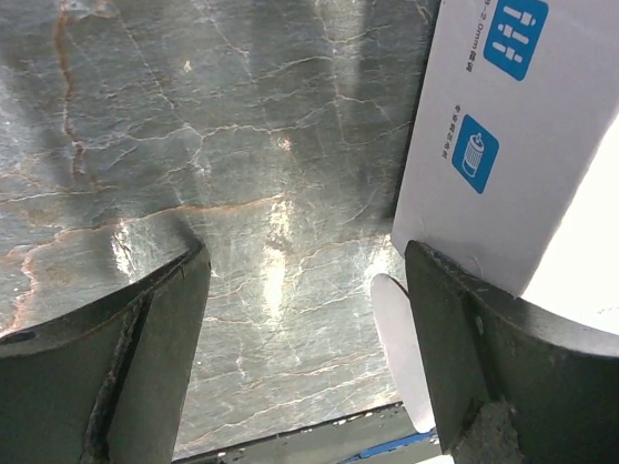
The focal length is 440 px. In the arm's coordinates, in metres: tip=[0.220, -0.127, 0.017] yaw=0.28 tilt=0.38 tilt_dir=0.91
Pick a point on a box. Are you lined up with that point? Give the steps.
Box: pixel (531, 183)
Going straight down, the gripper lands at: (297, 232)
Offset right in the picture ≈ 0.038 m
Offset up in the picture ≈ 0.050 m
Picture right, in the arm's axes = (cos(yaw), sin(yaw)) = (cos(0.28), sin(0.28)) = (0.961, 0.276)
Picture up, in the arm's axes = (-sin(yaw), cos(yaw)) = (-0.276, 0.961)
Move = offset right * picture right + offset up * picture up = 0.038 * (0.961, 0.276) + 0.050 * (-0.276, 0.961) = (0.023, 0.059) m
Target = tip + move = (0.220, -0.127) + (0.023, 0.059) = (0.243, -0.068) m
Length of the move = sqrt(0.023^2 + 0.059^2) = 0.063 m
Lined up (within 0.02 m)? 0.063 >= 0.02, so no
